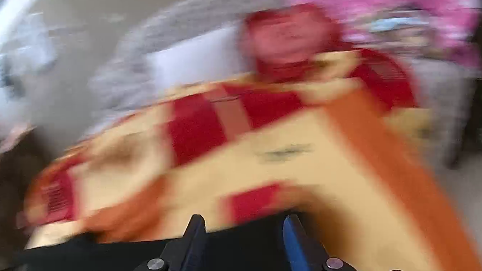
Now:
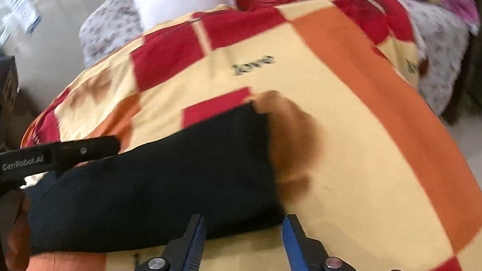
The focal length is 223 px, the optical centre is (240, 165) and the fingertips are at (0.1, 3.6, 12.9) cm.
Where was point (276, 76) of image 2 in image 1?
[307, 167]
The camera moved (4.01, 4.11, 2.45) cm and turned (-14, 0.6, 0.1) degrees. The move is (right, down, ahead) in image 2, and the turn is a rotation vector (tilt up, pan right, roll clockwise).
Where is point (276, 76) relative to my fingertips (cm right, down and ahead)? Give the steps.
In image 1: (307, 167)
Lens distortion: too large to triangulate
Depth ≈ 24.8 cm
Right of the camera ≈ 4.4 cm
Down from the camera ≈ -10.6 cm
Offset = (right, down, depth) - fingertips = (4.4, -10.6, 24.8) - (0.1, 3.6, 12.9) = (4.3, -14.2, 11.9) cm
Between the fingers? no
